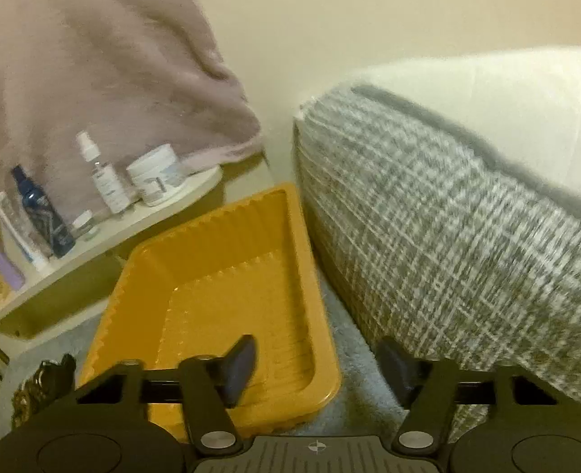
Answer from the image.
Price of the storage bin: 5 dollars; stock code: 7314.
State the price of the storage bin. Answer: 5 dollars.
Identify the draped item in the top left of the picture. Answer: It is a mauve cloth that looks like a towel.
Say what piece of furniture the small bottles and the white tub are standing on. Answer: A shelf.
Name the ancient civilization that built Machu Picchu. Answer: The Inca built Machu Picchu.
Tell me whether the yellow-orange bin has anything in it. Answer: It looks empty.
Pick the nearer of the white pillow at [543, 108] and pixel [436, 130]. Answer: pixel [436, 130]
